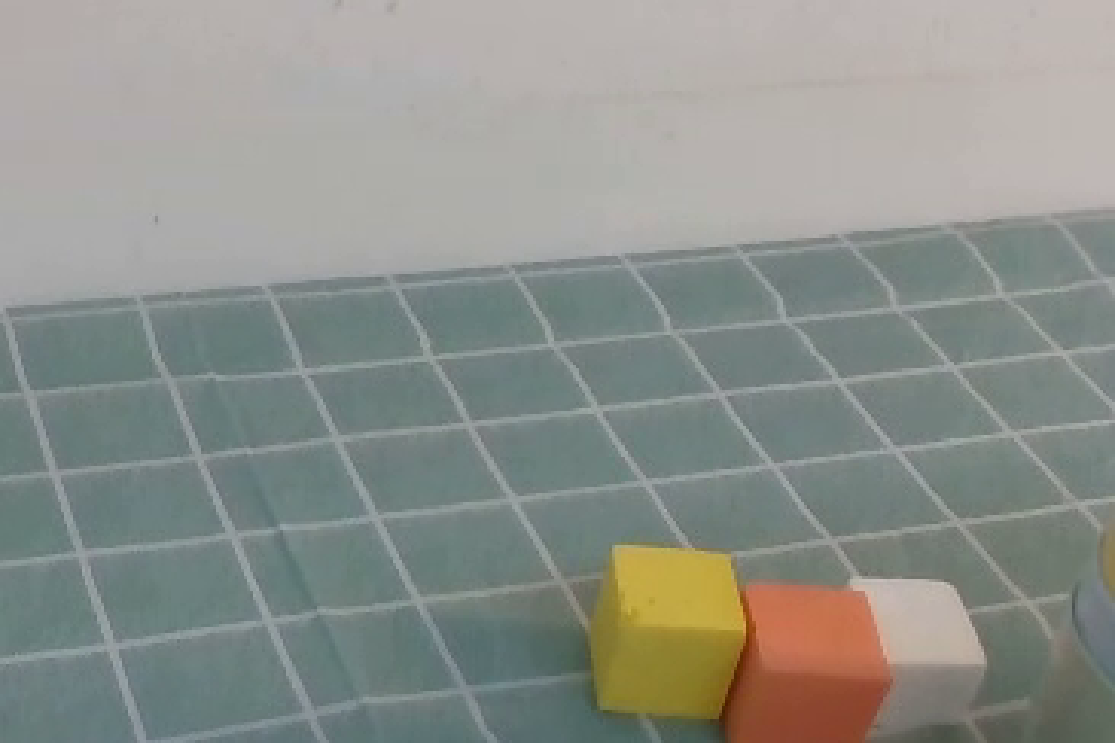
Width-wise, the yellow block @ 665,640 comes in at 4 cm.
